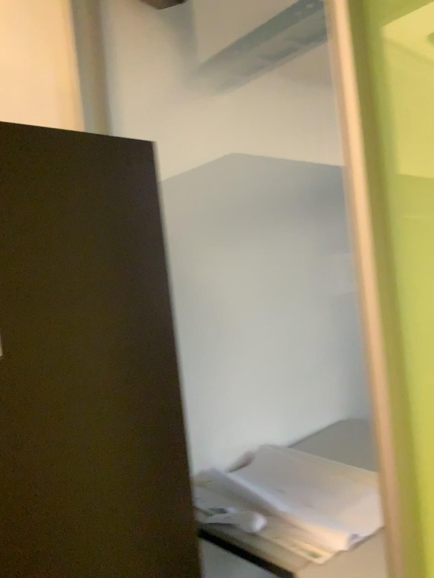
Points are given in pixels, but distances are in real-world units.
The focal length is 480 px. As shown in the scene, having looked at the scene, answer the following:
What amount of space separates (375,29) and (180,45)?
1257 mm

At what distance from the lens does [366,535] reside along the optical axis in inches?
54.4

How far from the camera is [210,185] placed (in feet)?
6.61

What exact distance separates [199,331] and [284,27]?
152 centimetres

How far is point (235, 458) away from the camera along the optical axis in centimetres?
200

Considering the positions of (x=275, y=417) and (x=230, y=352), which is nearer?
(x=230, y=352)

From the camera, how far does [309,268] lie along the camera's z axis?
7.94ft

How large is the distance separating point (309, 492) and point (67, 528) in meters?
1.02

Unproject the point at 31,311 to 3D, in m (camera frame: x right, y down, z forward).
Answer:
(-0.35, 0.06, 0.92)

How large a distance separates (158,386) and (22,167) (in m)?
0.54

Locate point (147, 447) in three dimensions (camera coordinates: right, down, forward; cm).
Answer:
(-15, 36, 106)

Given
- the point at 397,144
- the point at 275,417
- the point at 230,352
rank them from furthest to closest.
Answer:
the point at 275,417, the point at 230,352, the point at 397,144

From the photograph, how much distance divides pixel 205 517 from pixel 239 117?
1.63 metres

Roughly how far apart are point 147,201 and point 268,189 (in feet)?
4.11

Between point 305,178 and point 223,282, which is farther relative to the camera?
point 305,178

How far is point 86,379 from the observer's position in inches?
38.5

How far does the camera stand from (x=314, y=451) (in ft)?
6.87

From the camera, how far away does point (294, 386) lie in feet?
7.47

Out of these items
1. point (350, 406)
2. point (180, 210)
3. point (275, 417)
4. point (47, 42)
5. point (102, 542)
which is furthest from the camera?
point (350, 406)

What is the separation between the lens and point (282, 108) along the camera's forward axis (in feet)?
7.52

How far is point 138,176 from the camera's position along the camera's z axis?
1079 mm

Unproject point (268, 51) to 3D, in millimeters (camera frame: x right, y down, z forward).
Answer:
(250, -1088, 2262)

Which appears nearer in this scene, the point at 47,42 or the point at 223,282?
the point at 47,42
